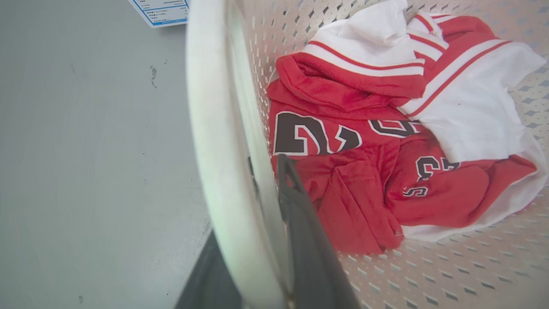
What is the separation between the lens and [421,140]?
0.646 ft

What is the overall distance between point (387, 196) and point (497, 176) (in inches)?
4.07

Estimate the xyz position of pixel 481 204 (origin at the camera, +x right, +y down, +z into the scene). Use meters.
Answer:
(0.191, 0.052, 0.184)

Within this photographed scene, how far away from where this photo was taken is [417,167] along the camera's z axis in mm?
187

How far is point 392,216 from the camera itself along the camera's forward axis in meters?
0.19

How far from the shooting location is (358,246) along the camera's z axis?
0.18 m

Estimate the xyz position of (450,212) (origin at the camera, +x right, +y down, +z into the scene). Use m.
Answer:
(0.161, 0.058, 0.185)

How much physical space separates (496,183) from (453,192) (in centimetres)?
4.5

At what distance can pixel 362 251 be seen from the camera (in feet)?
0.59

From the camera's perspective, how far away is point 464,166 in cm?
18.6

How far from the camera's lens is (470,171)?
184 millimetres

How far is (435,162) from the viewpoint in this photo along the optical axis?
0.19 m

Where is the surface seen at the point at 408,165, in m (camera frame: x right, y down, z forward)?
(0.124, 0.016, 0.191)

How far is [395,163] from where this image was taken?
7.74 inches

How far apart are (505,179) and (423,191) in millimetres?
76
